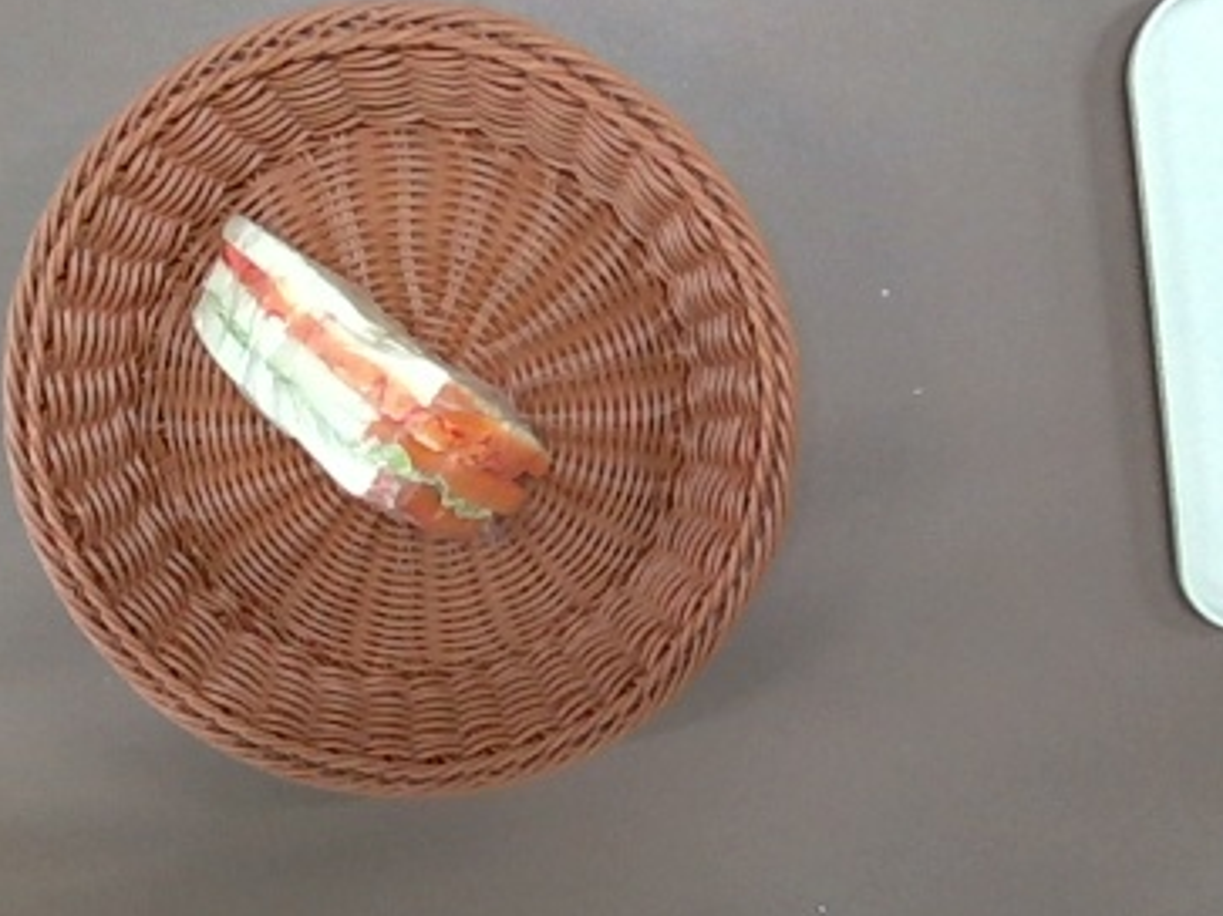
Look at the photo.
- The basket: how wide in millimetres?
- Just about 289 millimetres.
